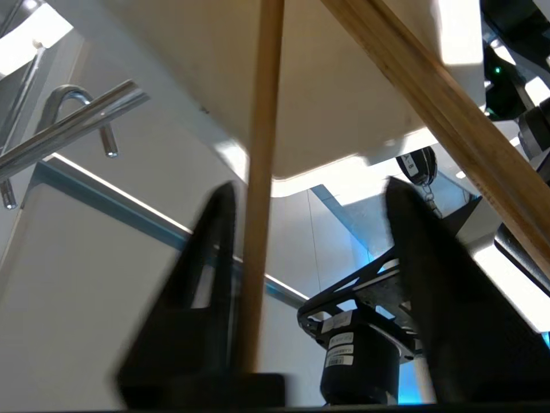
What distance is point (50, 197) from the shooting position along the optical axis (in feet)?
1.178

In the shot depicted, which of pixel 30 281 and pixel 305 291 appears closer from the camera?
pixel 30 281

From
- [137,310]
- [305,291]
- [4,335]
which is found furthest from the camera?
[305,291]

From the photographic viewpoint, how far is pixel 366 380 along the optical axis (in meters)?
0.388

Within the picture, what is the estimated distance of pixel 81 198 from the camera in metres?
0.386

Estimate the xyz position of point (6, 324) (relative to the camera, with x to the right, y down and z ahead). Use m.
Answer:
(-0.206, 0.091, 0.287)

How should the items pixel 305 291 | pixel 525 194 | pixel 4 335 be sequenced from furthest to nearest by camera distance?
pixel 305 291, pixel 4 335, pixel 525 194

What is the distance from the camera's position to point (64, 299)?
33.0 cm

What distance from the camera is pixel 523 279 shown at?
30.3cm

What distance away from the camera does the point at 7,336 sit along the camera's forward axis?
284 millimetres

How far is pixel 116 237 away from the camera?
40.2cm

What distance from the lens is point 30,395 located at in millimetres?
280

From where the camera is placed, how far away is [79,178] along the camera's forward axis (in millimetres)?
393

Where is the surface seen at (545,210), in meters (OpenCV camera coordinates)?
(0.062, 0.001, 0.083)

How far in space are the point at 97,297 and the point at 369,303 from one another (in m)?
0.282

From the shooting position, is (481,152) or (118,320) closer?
(481,152)

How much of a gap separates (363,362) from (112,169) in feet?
1.162

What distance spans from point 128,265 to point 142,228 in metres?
0.053

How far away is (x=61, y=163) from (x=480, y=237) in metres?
0.402

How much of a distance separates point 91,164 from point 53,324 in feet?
0.572

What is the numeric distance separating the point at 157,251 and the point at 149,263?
0.020 metres

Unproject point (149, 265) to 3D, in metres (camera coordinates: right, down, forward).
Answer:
(-0.143, 0.067, 0.424)
